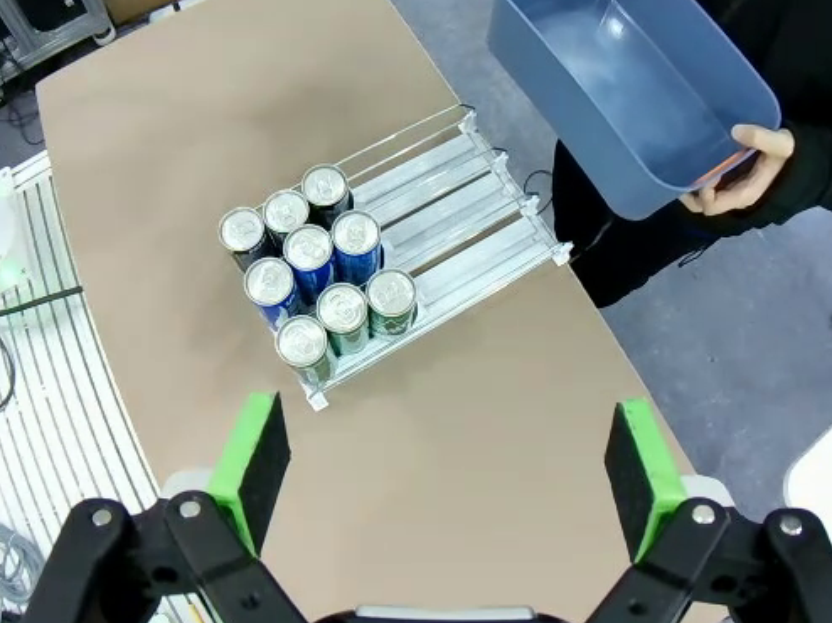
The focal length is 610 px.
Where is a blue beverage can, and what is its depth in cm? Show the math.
Position in the image: (357, 234)
Edge pixels: (334, 248), (381, 248)
Apparent size = 381 − 334 = 47 px
Real size ≈ 4.9 cm
Distance = focal length × real size / apparent size = 610 × 4.9 / 47 = 63.6 cm
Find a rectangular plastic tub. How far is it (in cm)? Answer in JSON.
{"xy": [612, 49], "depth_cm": 63.5}
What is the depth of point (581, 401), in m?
0.723
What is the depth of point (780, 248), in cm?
186.9
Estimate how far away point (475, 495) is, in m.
0.674
